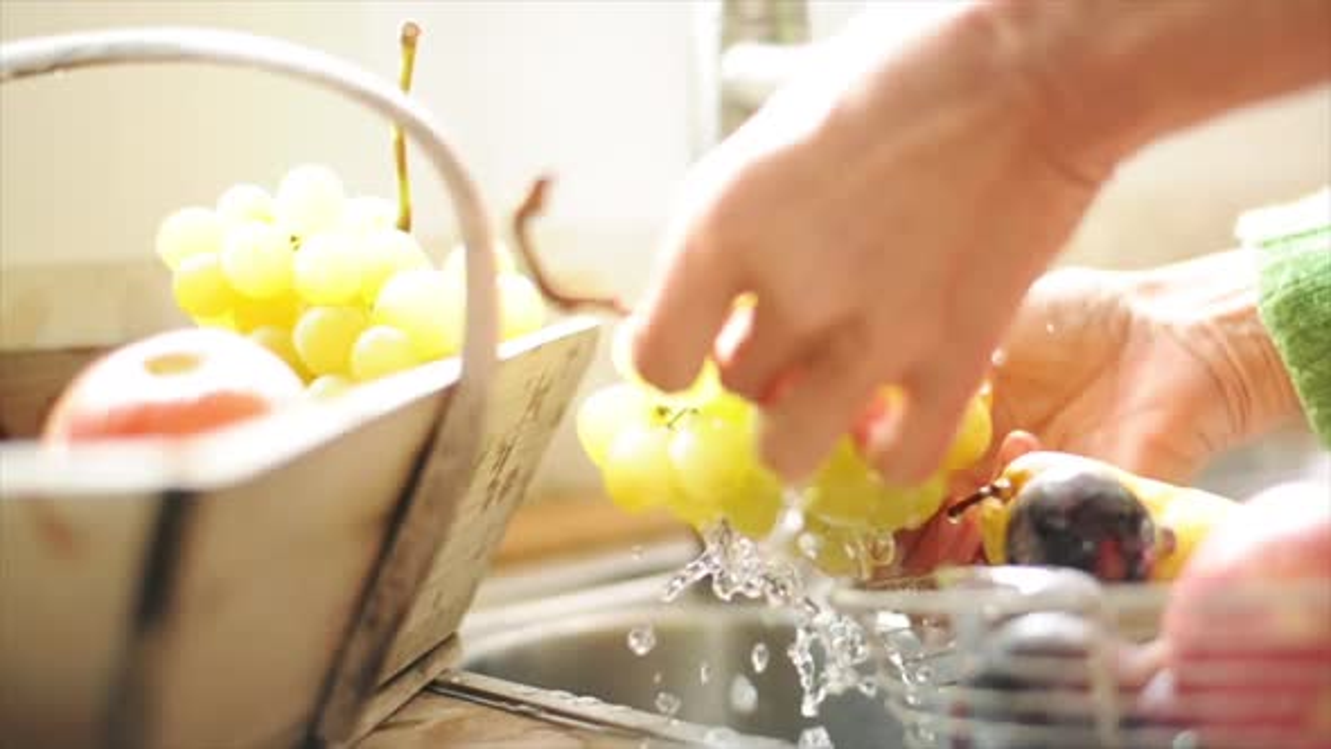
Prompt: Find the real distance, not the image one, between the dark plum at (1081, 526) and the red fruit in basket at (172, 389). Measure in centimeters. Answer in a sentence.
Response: The Euclidean distance from the dark plum at (1081, 526) to the red fruit in basket at (172, 389) measures 29.8 cm.

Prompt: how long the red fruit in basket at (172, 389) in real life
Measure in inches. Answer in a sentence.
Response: The physical length of the red fruit in basket at (172, 389) comes to roughly 3.0 in.

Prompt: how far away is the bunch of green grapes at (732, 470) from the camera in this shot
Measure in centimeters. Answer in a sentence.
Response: From the viewpoint of this photo, the bunch of green grapes at (732, 470) is 76.8 cm away.

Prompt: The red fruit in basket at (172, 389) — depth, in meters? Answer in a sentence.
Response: The range from the camera to the red fruit in basket at (172, 389) is 0.705 m.

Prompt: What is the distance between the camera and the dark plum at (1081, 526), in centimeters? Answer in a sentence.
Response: The dark plum at (1081, 526) is at a depth of 74.1 cm.

